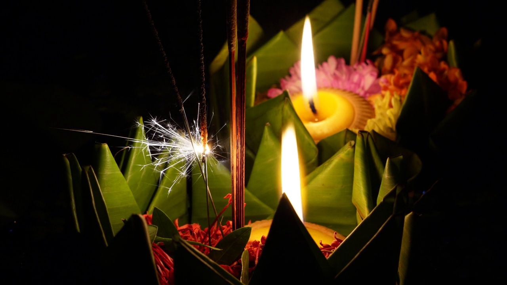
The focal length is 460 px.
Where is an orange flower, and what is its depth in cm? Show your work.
Position in the image: (415, 56)
Endpoints: (380, 47), (466, 82)
Span in pixels = √((466 − 380)² + (82 − 47)²) = 93 px
Actual span ≈ 5.3 cm
Depth = focal length × actual span ÷ span in pixels = 460 × 5.3 ÷ 93 = 26.2 cm
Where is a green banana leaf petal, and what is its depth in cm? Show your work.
Position in the image: (139, 167)
Endpoints: (137, 117), (144, 212)
Span in pixels = √((144 − 137)² + (212 − 117)²) = 95 px
Actual span ≈ 3.6 cm
Depth = focal length × actual span ÷ span in pixels = 460 × 3.6 ÷ 95 = 17.4 cm
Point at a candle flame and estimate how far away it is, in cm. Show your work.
Position in the image: (291, 170)
Endpoints: (287, 127), (301, 220)
Span in pixels = √((301 − 287)² + (220 − 127)²) = 94 px
Actual span ≈ 3.5 cm
Depth = focal length × actual span ÷ span in pixels = 460 × 3.5 ÷ 94 = 17.1 cm
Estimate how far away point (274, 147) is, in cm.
18.6
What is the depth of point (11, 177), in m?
0.207
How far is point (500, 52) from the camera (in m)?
0.235
